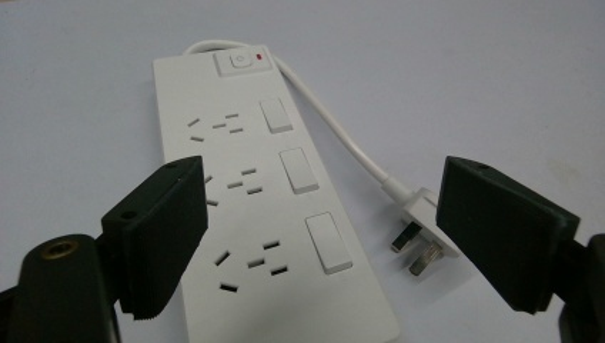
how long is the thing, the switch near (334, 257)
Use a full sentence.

In the real world, the longest dimension of the switch near (334, 257) is about 2.9cm.

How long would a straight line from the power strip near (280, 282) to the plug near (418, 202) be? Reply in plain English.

Straight-line distance, the power strip near (280, 282) to the plug near (418, 202): 7.9cm.

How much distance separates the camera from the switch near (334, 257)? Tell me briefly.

Measured from the camera, the switch near (334, 257) is 14.3cm away.

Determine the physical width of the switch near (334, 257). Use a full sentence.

The physical width of the switch near (334, 257) comes out to 1.4cm.

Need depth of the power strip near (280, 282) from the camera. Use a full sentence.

The distance between the lens and the power strip near (280, 282) is 13.7cm.

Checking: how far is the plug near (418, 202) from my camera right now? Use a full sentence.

From the look of it, the plug near (418, 202) is 15.7cm from the camera.

